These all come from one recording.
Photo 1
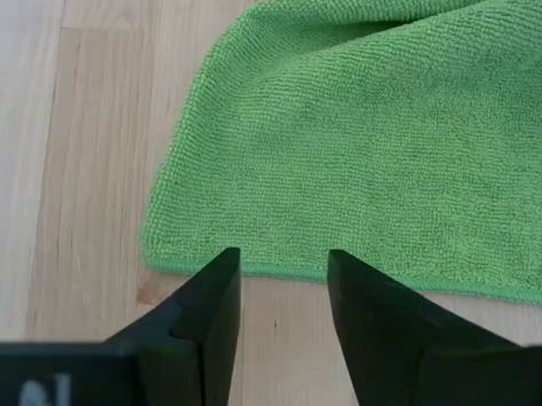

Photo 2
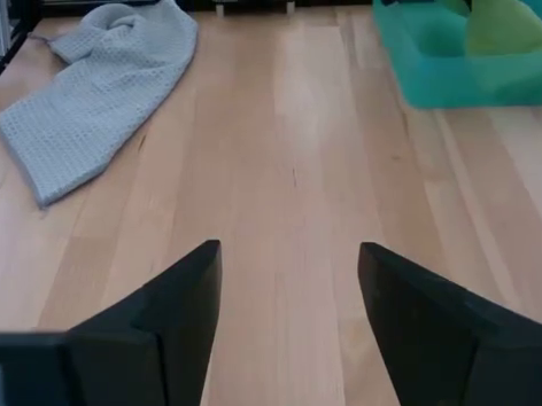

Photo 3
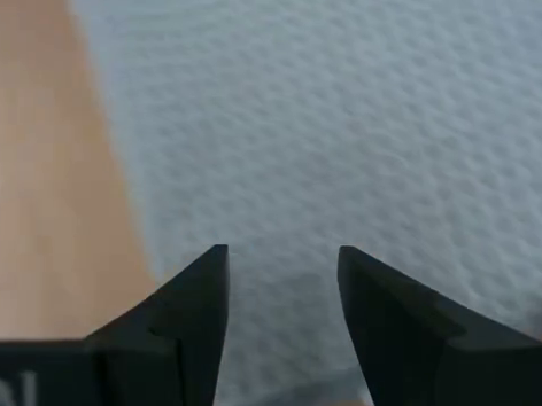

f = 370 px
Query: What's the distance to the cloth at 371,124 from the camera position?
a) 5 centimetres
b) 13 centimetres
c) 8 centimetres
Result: b
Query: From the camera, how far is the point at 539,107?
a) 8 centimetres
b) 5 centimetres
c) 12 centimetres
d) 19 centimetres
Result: c
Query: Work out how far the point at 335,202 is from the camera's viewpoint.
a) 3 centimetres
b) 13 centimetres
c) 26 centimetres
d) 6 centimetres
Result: b
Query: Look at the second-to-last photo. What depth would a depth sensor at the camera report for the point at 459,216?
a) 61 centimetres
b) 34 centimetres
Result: b
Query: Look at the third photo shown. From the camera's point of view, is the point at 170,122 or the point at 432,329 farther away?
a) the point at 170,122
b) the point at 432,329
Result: a
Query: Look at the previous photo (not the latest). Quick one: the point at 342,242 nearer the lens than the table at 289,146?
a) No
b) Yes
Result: b
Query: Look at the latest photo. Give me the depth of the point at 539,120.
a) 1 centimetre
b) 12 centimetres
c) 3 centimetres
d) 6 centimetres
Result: b
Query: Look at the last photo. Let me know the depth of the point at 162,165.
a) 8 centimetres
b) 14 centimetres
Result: b
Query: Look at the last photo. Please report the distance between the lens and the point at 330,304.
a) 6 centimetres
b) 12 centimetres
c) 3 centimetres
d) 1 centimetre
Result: b
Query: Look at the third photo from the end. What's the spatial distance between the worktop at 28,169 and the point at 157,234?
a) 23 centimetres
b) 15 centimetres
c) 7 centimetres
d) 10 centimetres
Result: c
